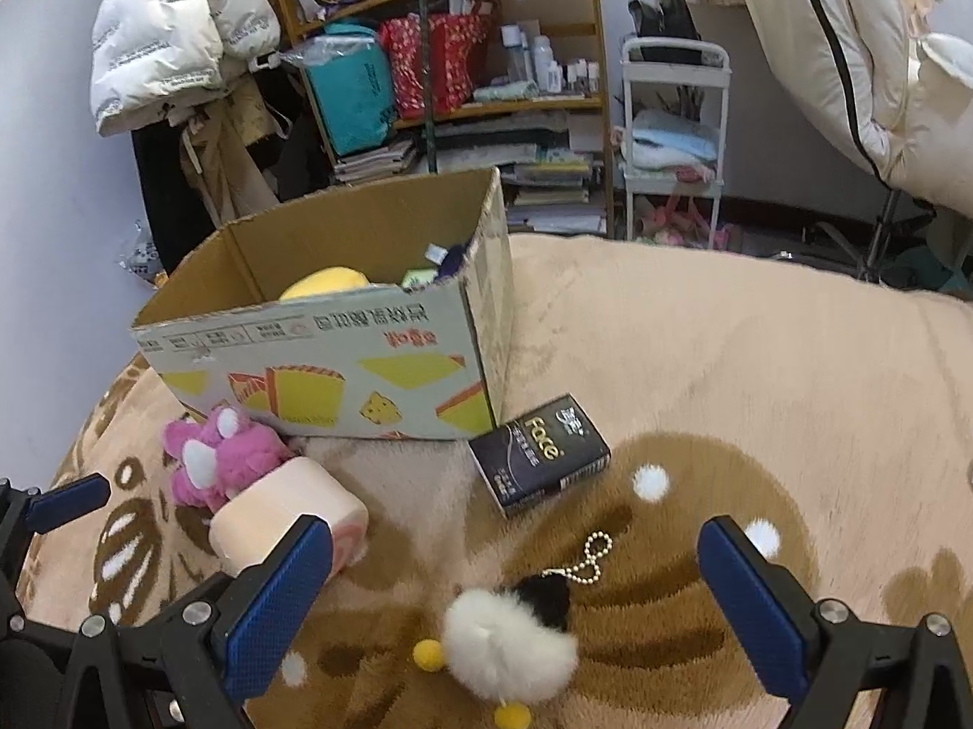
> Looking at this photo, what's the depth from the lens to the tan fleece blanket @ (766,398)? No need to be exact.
25 cm
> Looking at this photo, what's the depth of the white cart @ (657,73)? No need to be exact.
56 cm
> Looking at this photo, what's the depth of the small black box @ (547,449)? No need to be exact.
22 cm
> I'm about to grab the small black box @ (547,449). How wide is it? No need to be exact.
6 cm
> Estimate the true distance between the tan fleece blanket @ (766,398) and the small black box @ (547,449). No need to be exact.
15 cm
